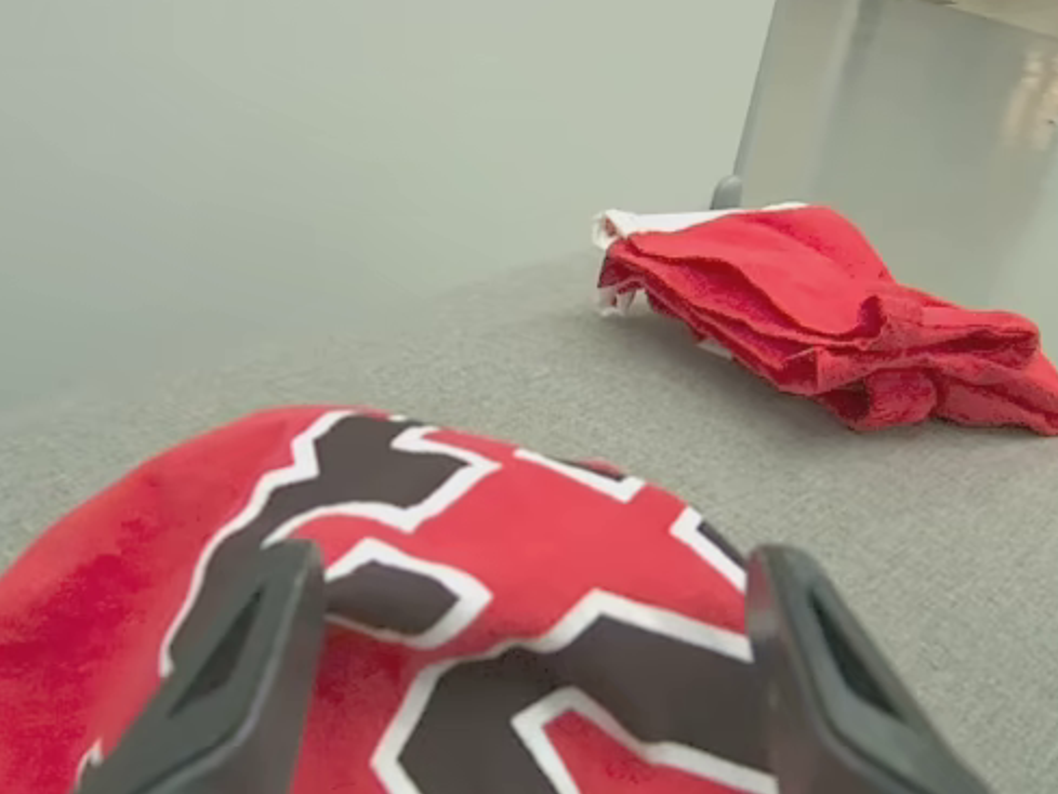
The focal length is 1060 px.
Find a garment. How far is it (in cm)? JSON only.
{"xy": [766, 278], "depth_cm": 40.4}
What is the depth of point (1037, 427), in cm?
43.4
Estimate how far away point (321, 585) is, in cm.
9.8
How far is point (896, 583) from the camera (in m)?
0.34
